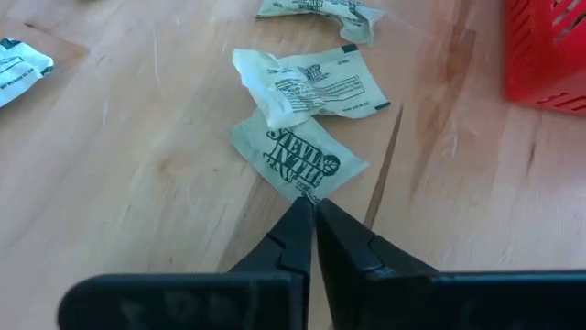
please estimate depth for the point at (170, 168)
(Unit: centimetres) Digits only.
11.4
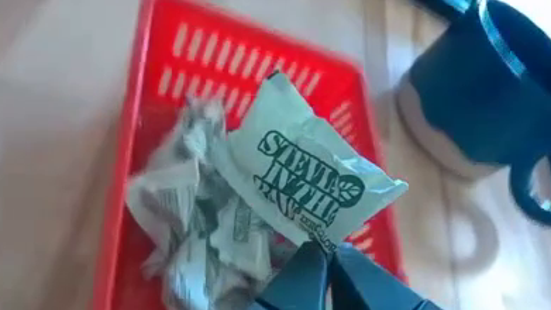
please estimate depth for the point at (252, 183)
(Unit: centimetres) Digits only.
11.5
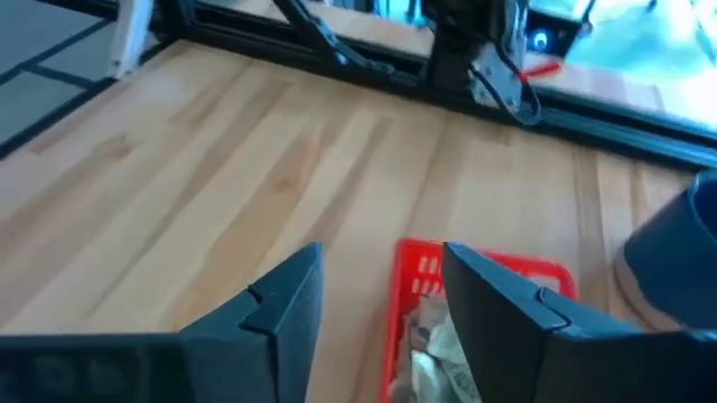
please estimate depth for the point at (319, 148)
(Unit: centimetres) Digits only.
37.0
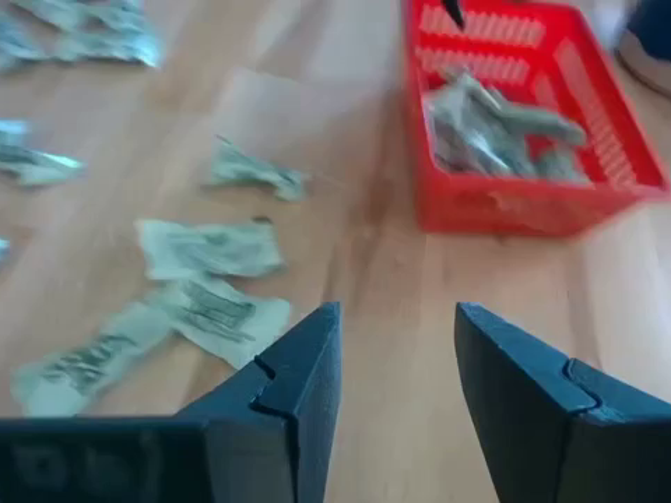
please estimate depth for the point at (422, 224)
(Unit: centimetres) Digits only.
23.1
